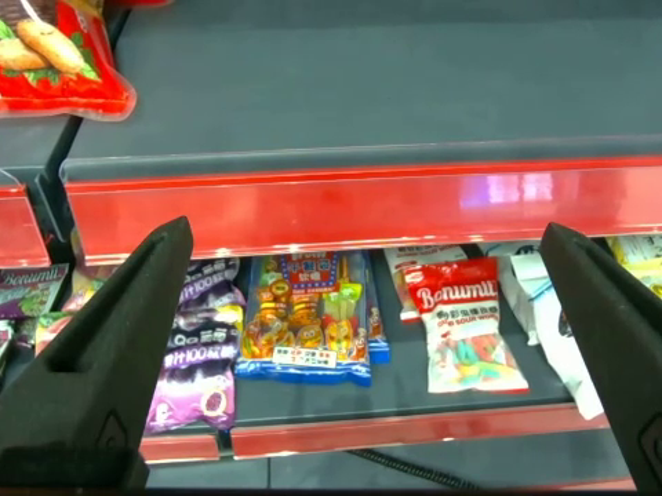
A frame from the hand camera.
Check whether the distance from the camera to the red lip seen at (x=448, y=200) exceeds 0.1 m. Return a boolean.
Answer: True
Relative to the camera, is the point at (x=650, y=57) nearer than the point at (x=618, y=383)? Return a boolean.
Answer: False
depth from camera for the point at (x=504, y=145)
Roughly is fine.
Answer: 0.22 m
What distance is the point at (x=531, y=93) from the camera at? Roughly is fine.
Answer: 0.24 m
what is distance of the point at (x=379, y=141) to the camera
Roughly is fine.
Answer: 0.22 m
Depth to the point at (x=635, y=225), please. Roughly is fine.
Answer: 0.23 m
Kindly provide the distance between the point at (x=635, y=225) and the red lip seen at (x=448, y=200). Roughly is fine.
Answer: 0.10 m
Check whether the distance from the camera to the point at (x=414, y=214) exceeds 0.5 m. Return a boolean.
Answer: False
